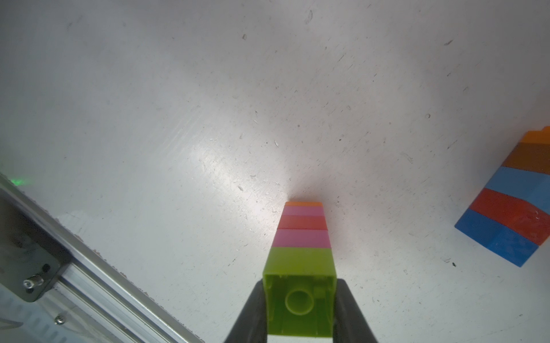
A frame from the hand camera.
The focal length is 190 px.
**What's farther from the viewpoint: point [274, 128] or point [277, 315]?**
point [274, 128]

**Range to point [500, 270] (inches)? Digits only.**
6.5

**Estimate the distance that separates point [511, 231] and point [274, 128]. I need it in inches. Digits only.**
6.7

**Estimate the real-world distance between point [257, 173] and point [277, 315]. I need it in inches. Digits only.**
3.7

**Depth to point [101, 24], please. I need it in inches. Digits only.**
5.2

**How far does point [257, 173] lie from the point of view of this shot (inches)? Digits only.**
6.0

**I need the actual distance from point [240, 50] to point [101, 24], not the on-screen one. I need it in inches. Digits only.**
3.8

